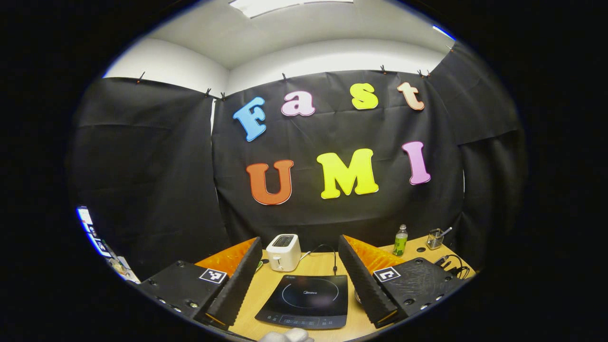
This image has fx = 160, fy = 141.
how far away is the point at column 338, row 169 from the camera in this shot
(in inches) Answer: roughly 33.1 in
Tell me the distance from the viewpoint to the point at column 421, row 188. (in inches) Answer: roughly 28.8 in
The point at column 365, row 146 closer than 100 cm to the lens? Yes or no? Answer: yes
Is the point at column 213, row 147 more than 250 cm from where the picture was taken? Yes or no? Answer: no
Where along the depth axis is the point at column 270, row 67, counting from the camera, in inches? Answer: roughly 46.9 in
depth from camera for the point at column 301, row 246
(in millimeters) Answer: roughly 839 mm
